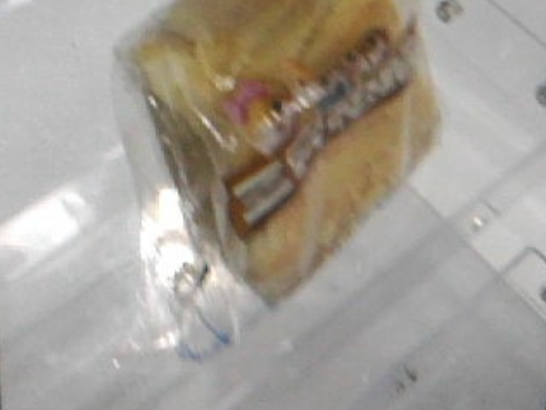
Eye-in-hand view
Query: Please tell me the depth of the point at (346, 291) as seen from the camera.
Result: 14.2 inches
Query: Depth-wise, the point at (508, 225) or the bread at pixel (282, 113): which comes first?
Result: The bread at pixel (282, 113)
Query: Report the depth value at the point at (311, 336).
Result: 13.8 inches
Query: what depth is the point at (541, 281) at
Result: 14.3 inches
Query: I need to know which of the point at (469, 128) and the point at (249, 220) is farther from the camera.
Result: The point at (469, 128)
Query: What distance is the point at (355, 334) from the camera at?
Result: 13.9 inches
